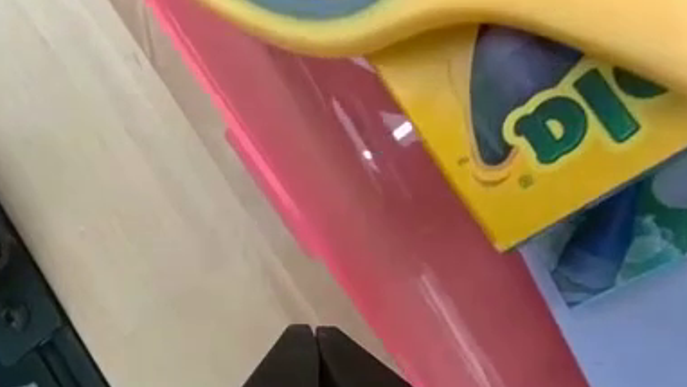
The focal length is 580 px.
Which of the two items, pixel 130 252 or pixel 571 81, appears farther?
pixel 130 252

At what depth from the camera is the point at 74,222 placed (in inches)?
5.53

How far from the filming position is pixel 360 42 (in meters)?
0.082

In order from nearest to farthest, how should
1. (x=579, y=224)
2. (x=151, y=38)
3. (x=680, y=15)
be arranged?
1. (x=680, y=15)
2. (x=579, y=224)
3. (x=151, y=38)

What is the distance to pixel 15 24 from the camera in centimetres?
14.3

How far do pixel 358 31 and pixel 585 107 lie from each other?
0.104 feet

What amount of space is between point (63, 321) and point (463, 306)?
9.9cm

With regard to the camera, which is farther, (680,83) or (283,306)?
(283,306)

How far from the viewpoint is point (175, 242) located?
0.134m

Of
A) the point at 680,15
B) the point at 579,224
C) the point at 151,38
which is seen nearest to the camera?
the point at 680,15

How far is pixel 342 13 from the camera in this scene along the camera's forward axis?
0.081m

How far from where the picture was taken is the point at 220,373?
13.2 cm

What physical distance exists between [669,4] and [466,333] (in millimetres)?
69

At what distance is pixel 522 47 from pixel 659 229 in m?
0.046

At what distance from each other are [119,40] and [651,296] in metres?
0.125

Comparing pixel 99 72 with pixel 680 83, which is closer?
pixel 680 83

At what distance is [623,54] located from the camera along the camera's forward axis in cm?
7.6

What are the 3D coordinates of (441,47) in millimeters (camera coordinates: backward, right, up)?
(-85, 13, 20)

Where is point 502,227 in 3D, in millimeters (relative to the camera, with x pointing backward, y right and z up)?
(-88, 23, -5)

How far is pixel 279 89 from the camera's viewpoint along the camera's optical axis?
0.410ft

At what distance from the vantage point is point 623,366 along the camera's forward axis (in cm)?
11.3

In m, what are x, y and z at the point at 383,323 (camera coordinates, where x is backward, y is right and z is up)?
(-0.122, 0.008, -0.027)

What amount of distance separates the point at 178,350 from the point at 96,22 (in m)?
0.082
